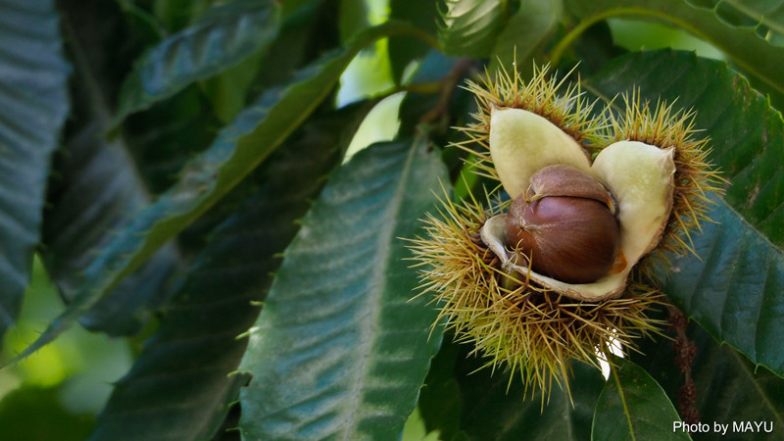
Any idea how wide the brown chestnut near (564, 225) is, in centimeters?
3.0 cm.
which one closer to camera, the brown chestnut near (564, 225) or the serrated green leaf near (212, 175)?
The brown chestnut.
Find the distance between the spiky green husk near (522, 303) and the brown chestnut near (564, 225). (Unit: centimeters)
2.1 cm.
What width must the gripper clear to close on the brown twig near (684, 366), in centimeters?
0.4 cm.
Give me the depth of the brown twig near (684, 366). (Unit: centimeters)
30.3 cm.
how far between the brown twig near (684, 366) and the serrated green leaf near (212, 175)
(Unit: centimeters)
17.5 cm.
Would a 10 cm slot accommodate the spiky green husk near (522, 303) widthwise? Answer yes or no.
Yes.
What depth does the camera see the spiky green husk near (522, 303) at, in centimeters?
27.6 cm.
